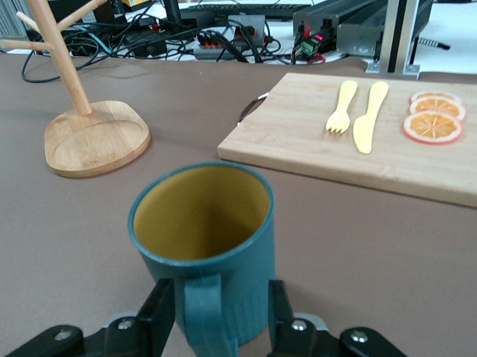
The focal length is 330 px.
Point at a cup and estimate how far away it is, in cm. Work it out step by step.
Position in the image: (200, 223)
Endpoints: (178, 169), (262, 330)
Span in the image = √((262 - 178)² + (330 - 169)²) = 182 px
True span ≈ 11.9 cm
Depth = focal length · true span / span in the image = 330 · 11.9 / 182 = 21.6 cm
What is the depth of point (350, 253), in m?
0.264
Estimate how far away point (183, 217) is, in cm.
22.9
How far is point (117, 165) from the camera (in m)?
0.402
